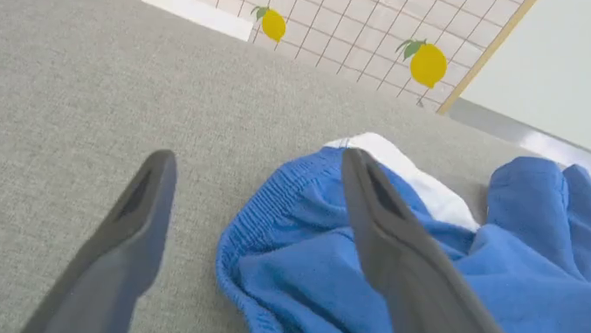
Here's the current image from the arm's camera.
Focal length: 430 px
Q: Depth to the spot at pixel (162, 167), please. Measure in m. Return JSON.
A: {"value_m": 0.101}
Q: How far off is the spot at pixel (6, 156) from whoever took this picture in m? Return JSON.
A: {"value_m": 0.205}
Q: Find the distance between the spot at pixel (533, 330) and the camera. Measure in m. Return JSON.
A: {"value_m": 0.203}
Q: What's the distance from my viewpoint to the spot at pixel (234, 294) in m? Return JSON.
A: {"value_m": 0.191}
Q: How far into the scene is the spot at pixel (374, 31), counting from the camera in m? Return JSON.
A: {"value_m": 0.885}
